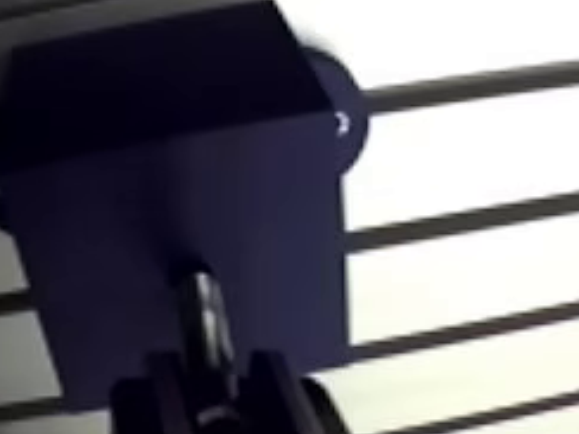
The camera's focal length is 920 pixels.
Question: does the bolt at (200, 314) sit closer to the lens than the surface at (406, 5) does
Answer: Yes.

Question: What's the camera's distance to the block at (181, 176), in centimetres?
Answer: ~20 centimetres.

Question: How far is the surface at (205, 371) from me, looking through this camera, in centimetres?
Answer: ~18 centimetres.

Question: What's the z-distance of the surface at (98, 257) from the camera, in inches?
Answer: ~8 inches.

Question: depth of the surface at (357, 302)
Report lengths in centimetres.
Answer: ~32 centimetres.

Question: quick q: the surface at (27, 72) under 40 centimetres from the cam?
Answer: Yes.

